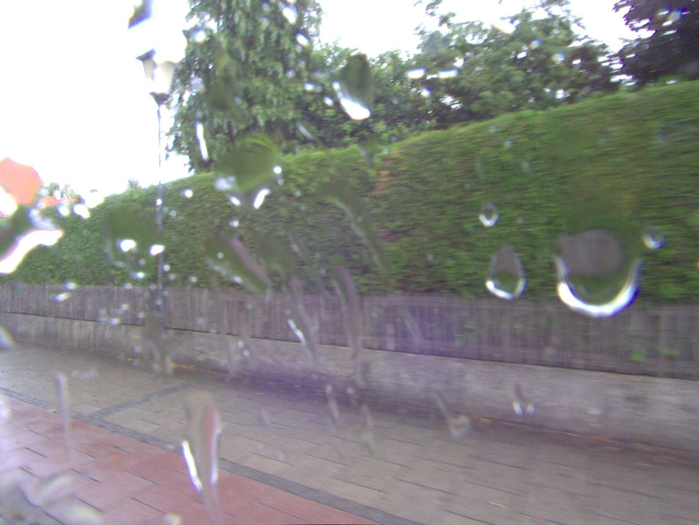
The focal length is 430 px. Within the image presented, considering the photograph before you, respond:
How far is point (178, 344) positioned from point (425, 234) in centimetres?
381

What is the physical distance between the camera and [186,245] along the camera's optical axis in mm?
5728

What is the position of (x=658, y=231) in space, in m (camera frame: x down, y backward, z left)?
(-0.21, -3.16, -2.19)

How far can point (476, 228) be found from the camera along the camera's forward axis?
3.78 meters

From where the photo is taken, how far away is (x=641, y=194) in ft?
10.5

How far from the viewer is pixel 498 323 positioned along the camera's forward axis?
12.3 feet

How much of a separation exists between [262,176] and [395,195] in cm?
180

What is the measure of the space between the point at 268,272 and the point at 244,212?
2.55 ft

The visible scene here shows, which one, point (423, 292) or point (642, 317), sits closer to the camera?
point (642, 317)

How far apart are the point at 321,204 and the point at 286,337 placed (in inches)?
59.7

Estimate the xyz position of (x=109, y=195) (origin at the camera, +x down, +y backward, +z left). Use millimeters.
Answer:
(-1089, -7067, 4052)

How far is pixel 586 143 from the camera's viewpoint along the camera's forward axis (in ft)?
11.2

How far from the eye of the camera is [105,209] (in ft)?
22.4

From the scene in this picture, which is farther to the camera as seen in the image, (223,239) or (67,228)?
(67,228)

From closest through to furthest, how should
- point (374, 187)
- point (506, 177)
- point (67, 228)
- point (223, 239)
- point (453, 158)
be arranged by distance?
point (506, 177)
point (453, 158)
point (374, 187)
point (223, 239)
point (67, 228)

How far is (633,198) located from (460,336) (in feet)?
5.44

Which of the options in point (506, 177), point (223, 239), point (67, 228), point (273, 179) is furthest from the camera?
point (67, 228)

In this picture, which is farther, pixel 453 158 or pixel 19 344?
pixel 19 344

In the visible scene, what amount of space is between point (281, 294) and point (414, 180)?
1.98 meters

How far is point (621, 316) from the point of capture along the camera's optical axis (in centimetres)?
334

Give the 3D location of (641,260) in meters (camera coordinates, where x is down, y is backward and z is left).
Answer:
(-0.01, -3.22, -2.11)

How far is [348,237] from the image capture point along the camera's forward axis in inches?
174

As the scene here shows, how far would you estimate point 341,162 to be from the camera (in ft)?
15.0
